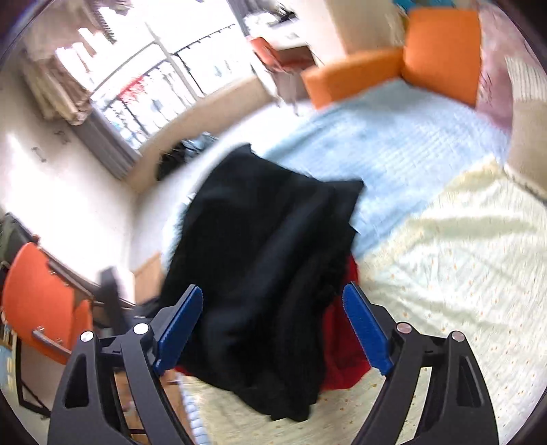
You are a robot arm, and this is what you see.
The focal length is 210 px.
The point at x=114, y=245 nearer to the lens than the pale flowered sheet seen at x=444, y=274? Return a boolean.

False

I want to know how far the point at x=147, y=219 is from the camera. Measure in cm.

167.3cm.

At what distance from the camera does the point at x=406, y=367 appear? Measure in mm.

45mm.

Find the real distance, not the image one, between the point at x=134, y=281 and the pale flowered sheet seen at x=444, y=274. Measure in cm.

172.7cm.

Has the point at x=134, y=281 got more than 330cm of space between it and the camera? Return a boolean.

False

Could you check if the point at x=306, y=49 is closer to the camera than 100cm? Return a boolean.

False

